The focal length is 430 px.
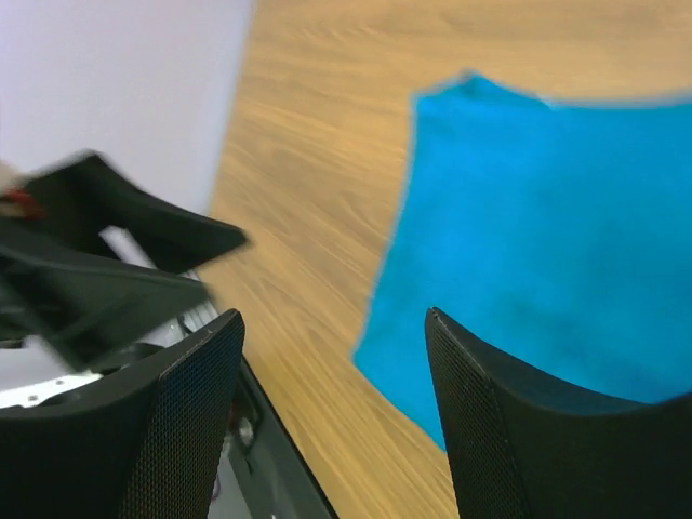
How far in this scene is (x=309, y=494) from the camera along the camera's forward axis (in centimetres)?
39.5

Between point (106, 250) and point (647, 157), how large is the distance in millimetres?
303

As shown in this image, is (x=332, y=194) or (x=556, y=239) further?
(x=332, y=194)

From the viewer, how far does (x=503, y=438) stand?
74 millimetres

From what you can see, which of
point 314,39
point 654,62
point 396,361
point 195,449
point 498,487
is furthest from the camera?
point 314,39

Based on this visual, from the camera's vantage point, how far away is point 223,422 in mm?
123

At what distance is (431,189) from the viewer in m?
0.280

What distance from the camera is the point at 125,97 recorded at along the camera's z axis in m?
0.610

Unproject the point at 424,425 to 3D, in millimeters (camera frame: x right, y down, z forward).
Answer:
(46, 100, 259)

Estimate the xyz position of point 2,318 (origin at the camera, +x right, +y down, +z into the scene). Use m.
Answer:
(-0.180, 0.030, 0.218)

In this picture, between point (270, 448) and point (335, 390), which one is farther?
point (270, 448)

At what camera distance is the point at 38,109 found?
56.6 centimetres

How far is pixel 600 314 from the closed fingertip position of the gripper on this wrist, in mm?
130

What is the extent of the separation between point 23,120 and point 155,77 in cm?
18.1

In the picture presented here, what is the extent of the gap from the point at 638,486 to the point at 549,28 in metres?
0.259

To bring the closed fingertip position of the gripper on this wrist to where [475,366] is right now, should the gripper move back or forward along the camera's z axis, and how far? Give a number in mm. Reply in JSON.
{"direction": "back", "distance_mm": 56}

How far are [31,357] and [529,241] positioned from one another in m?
0.796

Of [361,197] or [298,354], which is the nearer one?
[361,197]

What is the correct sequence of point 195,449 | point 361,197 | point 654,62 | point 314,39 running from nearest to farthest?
point 195,449 → point 654,62 → point 361,197 → point 314,39

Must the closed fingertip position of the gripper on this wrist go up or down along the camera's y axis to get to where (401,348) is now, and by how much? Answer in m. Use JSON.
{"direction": "down", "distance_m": 0.038}

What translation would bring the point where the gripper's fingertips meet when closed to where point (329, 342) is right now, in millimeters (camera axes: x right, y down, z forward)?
(-12, 54, 239)

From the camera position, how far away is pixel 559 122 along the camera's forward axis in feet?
0.717

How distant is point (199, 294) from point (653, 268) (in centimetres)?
21.0

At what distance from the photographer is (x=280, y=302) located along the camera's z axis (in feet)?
1.542

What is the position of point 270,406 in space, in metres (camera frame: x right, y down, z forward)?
(-0.088, 0.162, 0.474)

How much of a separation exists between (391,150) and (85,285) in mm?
231

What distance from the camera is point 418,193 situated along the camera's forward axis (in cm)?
29.4
